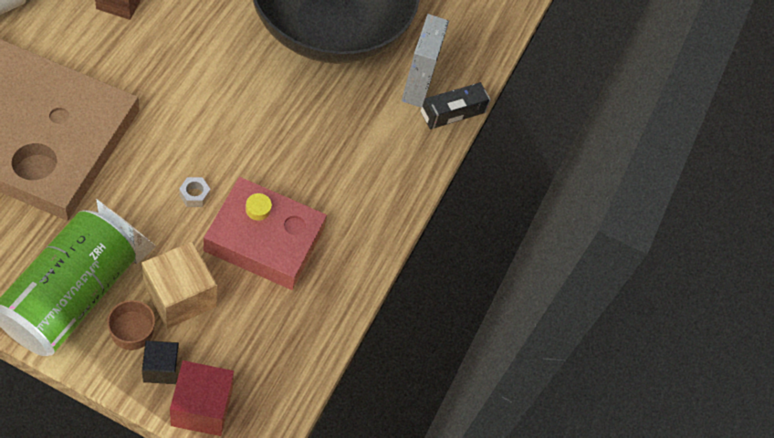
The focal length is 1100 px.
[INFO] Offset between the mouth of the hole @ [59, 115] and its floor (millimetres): 4 mm
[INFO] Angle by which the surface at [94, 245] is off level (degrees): 16°
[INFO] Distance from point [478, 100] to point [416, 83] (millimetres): 69 mm
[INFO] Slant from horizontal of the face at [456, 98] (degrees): 0°
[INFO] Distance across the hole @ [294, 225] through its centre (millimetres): 21 mm
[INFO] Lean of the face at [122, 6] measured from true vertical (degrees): 0°
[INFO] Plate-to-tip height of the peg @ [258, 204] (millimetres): 10 mm
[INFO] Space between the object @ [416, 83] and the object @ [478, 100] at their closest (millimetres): 4 mm
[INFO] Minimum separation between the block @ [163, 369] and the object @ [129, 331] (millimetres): 5 mm
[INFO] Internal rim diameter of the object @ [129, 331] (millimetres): 38 mm
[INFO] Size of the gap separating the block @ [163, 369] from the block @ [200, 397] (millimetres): 5 mm
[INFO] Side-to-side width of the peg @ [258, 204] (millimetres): 24 mm
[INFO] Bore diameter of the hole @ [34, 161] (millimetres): 41 mm
